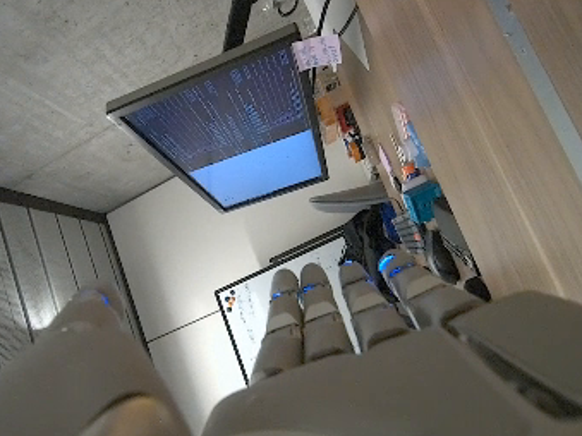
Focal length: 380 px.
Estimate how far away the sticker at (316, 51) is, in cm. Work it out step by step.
Physical size ≈ 8.1 cm
Endpoints: (294, 56), (341, 47)
Apparent size = √((341 − 294)² + (56 − 47)²) = 48 px
Depth = focal length × physical size ÷ apparent size = 380 × 8.1 ÷ 48 = 64.1 cm
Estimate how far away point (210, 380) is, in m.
2.37
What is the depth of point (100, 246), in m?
2.47
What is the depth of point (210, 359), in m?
2.38
